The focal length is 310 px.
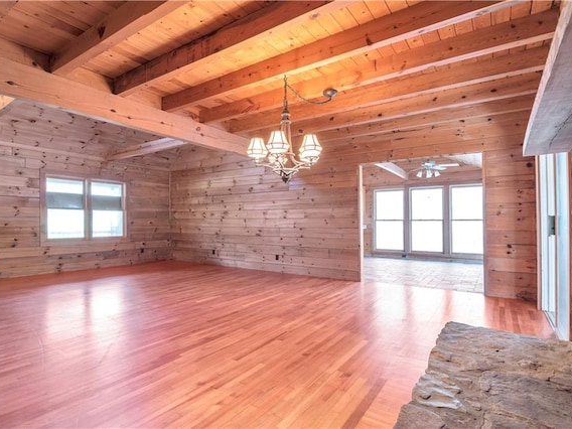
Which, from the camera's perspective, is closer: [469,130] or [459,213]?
[469,130]

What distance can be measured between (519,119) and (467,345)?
3.51 meters

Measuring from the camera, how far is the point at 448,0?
7.43 ft

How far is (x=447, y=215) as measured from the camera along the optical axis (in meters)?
8.99

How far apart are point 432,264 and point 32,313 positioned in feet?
26.3

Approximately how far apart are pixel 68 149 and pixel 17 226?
1.83 m

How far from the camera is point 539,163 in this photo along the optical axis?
392 cm

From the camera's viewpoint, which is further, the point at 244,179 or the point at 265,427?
the point at 244,179

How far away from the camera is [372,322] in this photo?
3318 mm

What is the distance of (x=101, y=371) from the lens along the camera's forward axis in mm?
2202

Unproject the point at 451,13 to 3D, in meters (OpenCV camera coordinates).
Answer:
(1.20, -1.46, 2.26)

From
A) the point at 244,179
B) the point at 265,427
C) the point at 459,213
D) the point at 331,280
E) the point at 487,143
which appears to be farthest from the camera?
the point at 459,213

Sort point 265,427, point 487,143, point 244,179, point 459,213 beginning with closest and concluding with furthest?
point 265,427, point 487,143, point 244,179, point 459,213

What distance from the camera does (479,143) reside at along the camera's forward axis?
464cm

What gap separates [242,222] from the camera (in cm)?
699

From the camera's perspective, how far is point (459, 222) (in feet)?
29.0

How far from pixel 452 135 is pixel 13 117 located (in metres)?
7.48

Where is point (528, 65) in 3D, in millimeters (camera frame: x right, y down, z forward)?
(2390, -1468, 3090)

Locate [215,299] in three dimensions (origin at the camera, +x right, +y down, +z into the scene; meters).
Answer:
(-0.99, 1.18, 4.24)

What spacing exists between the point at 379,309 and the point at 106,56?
4.17m

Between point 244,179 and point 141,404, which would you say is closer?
point 141,404

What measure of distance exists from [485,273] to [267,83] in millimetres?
4094

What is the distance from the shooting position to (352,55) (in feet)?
9.47
